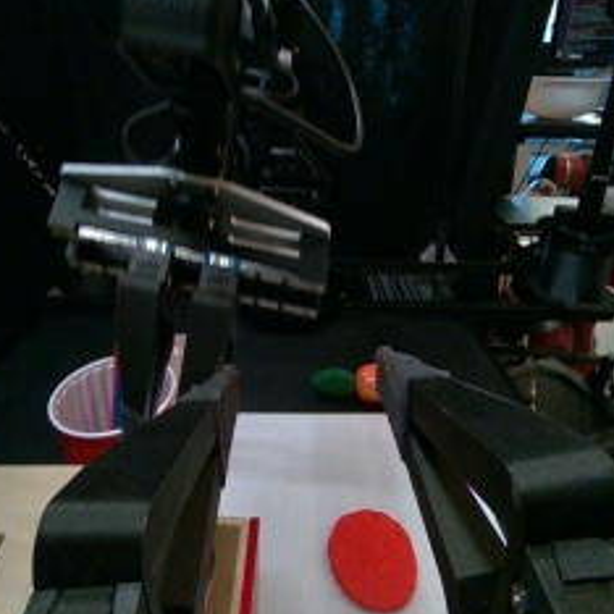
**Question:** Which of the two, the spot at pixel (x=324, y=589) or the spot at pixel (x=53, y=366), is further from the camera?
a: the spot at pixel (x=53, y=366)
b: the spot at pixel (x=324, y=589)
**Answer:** a

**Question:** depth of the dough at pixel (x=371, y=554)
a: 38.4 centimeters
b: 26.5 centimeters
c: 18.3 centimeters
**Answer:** a

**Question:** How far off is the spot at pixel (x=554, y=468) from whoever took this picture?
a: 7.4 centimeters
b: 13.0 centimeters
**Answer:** a

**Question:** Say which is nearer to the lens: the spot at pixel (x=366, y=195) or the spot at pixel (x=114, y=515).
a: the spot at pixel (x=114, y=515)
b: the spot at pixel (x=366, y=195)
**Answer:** a

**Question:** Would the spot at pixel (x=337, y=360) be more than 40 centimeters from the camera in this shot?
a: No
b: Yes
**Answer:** b

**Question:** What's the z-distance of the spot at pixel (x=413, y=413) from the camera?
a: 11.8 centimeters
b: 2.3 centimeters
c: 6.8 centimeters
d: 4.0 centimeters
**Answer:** a

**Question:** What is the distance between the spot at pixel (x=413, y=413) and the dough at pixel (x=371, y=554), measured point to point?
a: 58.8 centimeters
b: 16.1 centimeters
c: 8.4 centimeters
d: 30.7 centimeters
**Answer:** d

